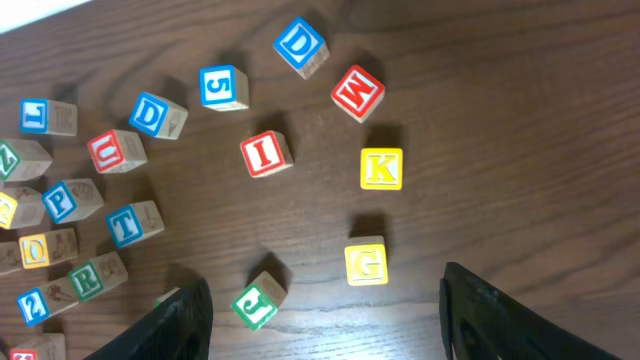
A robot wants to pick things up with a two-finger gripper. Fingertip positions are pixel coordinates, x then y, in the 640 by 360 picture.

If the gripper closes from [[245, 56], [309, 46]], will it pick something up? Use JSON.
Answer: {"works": false, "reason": "misses"}

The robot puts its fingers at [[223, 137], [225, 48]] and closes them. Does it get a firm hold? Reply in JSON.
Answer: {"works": true}

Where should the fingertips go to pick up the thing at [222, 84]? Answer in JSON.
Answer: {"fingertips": [[228, 54], [230, 131]]}

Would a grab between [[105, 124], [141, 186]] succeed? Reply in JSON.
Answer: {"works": true}

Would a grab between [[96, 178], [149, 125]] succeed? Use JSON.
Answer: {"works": false, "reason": "blocked"}

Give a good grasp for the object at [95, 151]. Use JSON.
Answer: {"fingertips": [[122, 111], [122, 193]]}

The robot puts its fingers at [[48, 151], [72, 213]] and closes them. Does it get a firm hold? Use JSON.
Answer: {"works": false, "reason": "finger_hits_object"}

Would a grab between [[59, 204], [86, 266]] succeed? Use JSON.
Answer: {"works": false, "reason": "finger_hits_object"}

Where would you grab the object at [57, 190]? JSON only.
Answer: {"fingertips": [[69, 168], [94, 231]]}

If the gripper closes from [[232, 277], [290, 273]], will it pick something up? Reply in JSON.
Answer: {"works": false, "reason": "slips"}

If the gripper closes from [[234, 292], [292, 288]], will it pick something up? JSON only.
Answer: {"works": true}

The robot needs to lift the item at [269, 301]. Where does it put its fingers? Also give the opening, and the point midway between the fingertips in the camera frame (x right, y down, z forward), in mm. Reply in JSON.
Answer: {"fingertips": [[242, 273], [283, 318]], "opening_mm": 52, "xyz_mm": [-47, 103, 284]}

